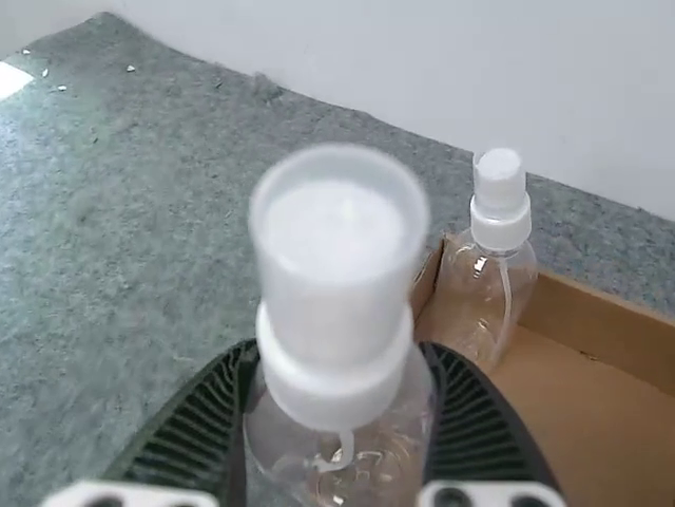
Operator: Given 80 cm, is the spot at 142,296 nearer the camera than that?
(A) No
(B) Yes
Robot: (B)
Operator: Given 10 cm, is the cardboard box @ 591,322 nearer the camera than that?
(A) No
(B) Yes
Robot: (A)
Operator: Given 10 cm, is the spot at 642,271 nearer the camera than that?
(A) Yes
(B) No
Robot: (B)
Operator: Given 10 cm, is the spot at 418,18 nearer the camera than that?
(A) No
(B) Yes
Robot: (A)
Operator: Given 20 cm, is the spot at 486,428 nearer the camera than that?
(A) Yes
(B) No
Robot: (A)
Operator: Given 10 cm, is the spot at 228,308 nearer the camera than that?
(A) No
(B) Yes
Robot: (A)
